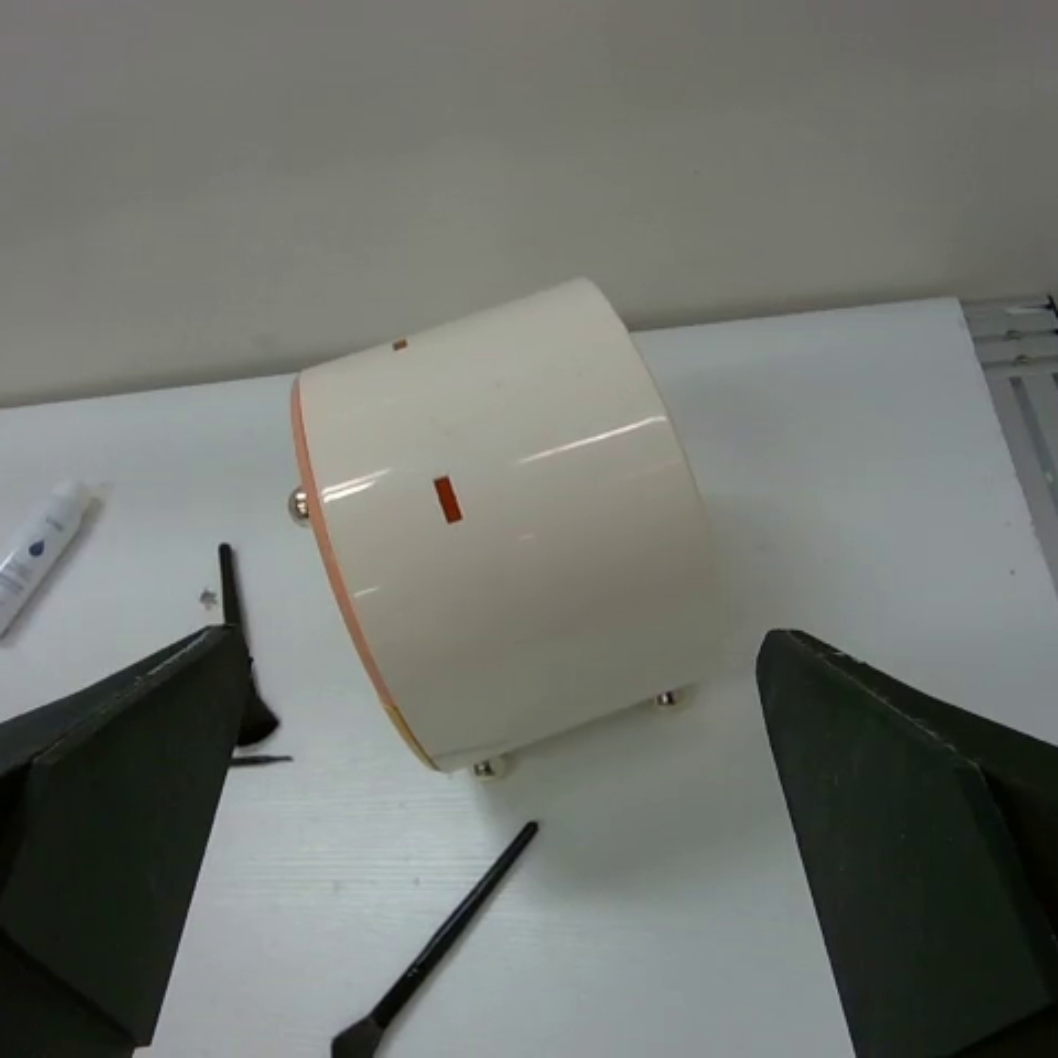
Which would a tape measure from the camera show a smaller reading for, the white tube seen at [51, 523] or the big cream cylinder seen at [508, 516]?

the big cream cylinder

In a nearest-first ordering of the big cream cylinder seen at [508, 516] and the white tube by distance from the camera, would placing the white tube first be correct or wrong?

wrong

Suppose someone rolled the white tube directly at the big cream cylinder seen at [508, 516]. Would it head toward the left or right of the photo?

right

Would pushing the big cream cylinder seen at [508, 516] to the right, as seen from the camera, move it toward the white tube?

no

